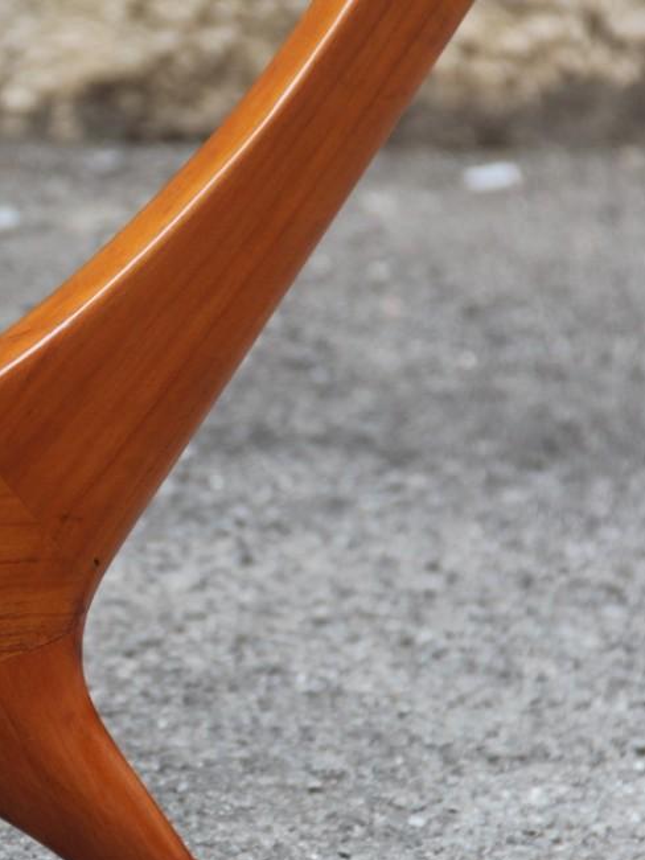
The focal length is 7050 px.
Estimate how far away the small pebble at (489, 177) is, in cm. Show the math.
Opposite edges: (461, 182), (523, 173)
Real span ~ 3.0 cm
Span in pixels = sqrt((523 - 461)**2 + (182 - 173)**2) = 63 px
Distance from the camera = focal length * real span / span in pixels = 7050 * 3.0 / 63 = 335.7 cm
